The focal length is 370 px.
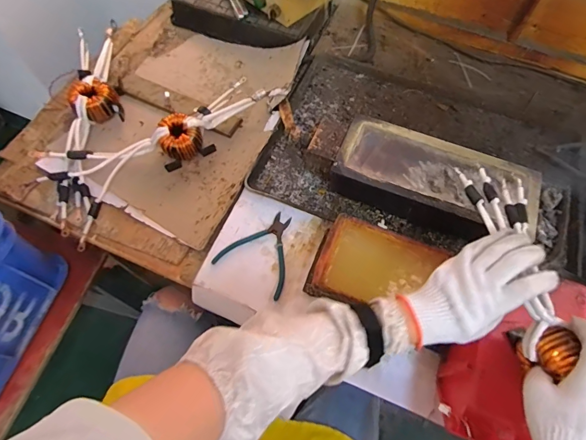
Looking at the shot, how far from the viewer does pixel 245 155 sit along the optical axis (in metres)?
0.755

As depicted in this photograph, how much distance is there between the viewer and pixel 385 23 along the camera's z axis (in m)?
0.951

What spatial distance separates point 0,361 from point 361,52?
948 mm

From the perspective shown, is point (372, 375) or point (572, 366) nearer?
point (572, 366)

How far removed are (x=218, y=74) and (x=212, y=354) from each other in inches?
28.07

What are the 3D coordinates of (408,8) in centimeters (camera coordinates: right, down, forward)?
(30.3, -55.2, 90.8)

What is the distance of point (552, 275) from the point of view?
0.395 meters

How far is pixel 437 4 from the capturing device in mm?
872

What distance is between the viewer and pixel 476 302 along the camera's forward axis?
1.262 feet

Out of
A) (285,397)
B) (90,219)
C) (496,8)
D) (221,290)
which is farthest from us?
(496,8)

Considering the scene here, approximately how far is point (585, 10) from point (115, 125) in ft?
3.474

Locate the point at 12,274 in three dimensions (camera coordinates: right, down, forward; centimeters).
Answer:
(-44.4, 8.4, 63.6)

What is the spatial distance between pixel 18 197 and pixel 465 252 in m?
0.776

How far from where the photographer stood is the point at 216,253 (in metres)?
0.662

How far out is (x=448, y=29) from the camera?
90.9cm

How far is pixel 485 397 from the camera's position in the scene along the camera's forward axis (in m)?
0.441

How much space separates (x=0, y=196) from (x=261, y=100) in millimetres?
531

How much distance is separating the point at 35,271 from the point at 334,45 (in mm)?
786

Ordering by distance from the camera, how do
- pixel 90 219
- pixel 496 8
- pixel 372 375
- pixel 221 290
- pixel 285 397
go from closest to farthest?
pixel 285 397
pixel 372 375
pixel 221 290
pixel 90 219
pixel 496 8

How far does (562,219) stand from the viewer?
0.579m

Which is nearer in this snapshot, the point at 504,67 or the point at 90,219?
the point at 90,219

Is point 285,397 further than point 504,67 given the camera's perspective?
No

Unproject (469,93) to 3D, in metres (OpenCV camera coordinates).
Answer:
(0.403, -0.291, 0.802)
